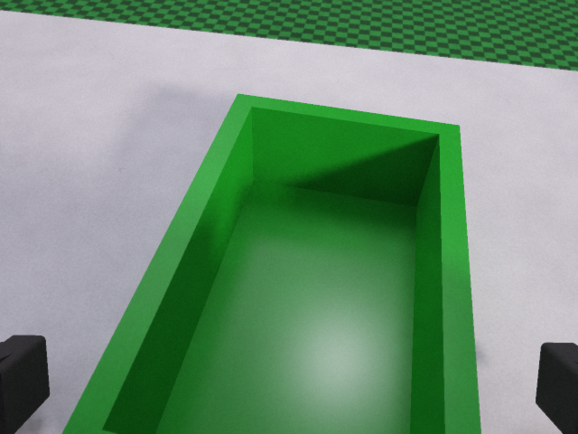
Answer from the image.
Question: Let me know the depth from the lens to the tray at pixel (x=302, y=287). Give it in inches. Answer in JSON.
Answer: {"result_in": 5.4}

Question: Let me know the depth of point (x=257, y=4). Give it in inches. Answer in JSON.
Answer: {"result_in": 88.8}

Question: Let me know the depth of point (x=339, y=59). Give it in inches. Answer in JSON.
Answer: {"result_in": 9.3}

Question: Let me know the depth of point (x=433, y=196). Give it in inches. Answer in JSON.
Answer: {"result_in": 5.3}

